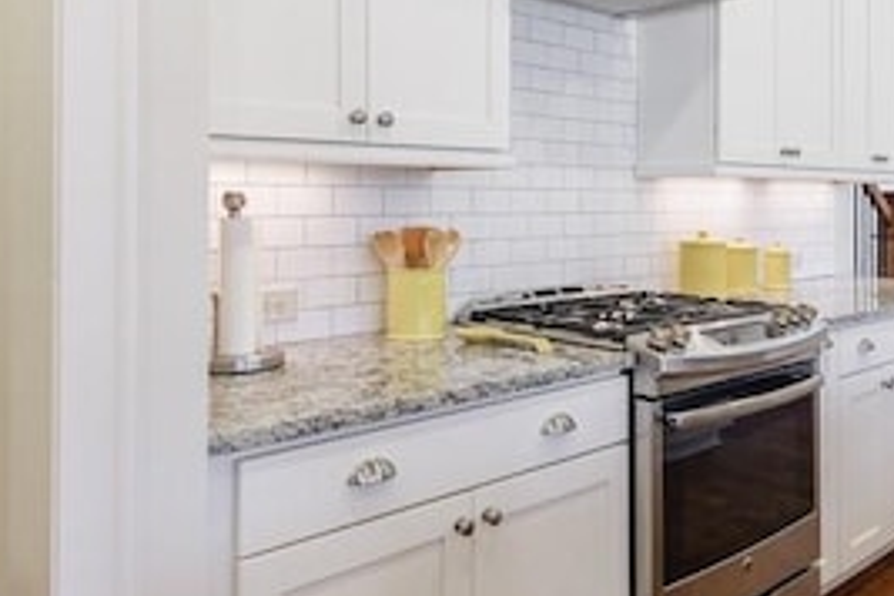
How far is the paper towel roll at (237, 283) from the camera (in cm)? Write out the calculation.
Endpoints: (239, 213), (239, 359)
Physical span ≈ 30.1 cm
Span in the image = 359 - 213 = 146 px
Focal length ≈ 880 px
Distance = focal length × physical span / span in the image = 880 × 30.1 / 146 = 181.4 cm
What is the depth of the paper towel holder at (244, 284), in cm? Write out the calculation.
Endpoints: (243, 191), (243, 374)
Physical span ≈ 37.6 cm
Span in the image = 374 - 191 = 183 px
Distance = focal length × physical span / span in the image = 880 × 37.6 / 183 = 180.8 cm
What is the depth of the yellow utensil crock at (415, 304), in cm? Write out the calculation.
Endpoints: (417, 268), (416, 341)
Physical span ≈ 18.4 cm
Span in the image = √((417 - 416)² + (341 - 268)²) = 73 px
Distance = focal length × physical span / span in the image = 880 × 18.4 / 73 = 221.8 cm
